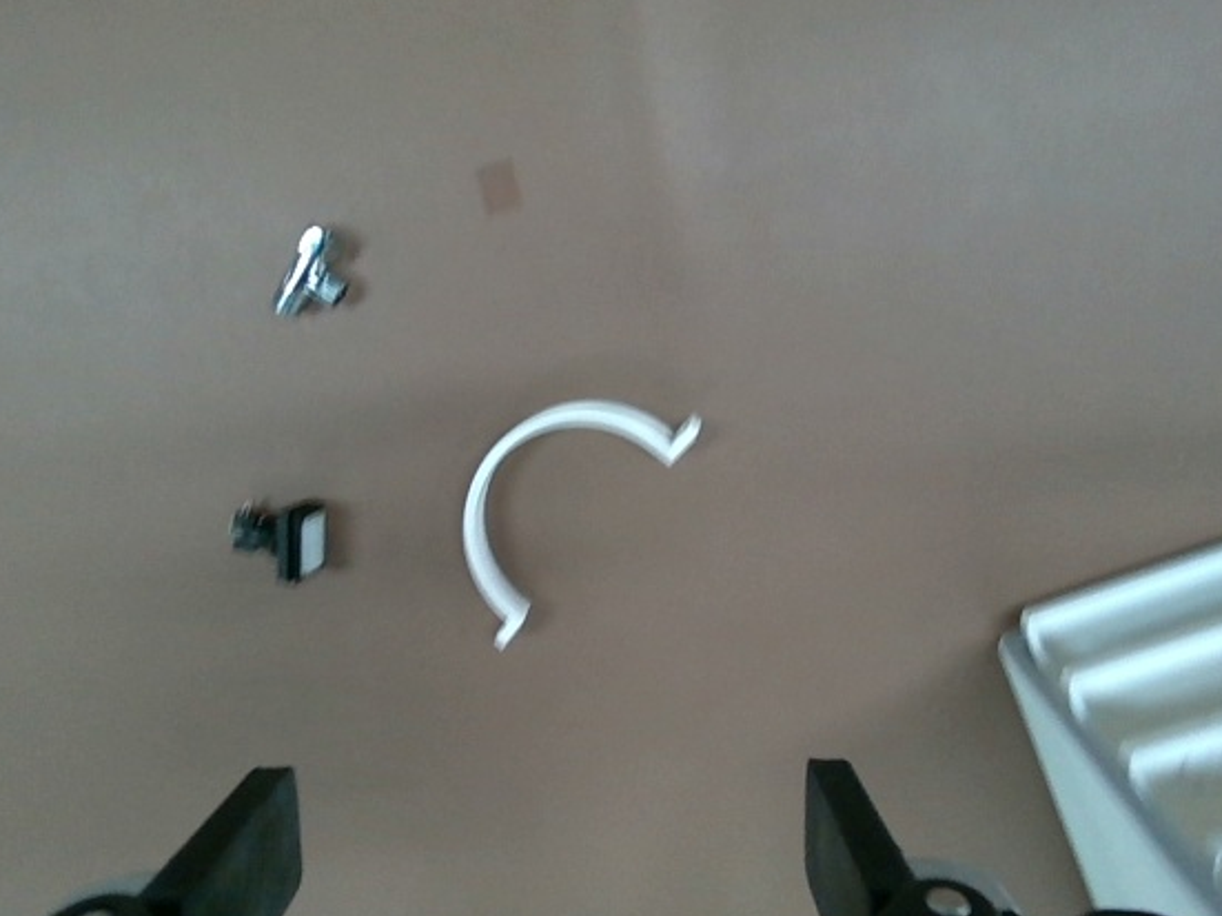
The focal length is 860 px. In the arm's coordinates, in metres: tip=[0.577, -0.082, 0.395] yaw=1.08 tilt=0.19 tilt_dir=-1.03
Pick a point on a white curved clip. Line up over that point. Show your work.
White curved clip: at (615, 418)
Going straight down, the gripper lands at: (653, 398)
Gap right in the image ≈ -0.024 m
Gap up in the image ≈ -0.010 m
Image right, in the arm's axes = (cos(yaw), sin(yaw)) = (cos(1.08), sin(1.08)) = (0.471, 0.882)
Image up, in the arm's axes = (-sin(yaw), cos(yaw)) = (-0.882, 0.471)
Move = gap right × image right + gap up × image up = -0.024 × (0.471, 0.882) + (-0.010) × (-0.882, 0.471) = (-0.002, -0.026) m
Target = tip + move = (0.577, -0.082) + (-0.002, -0.026) = (0.575, -0.108) m
Length of the move = √((-0.002)² + (-0.026)²) = 0.026 m
Lined up already (within 0.02 m)? 0.026 ≥ 0.02, so no
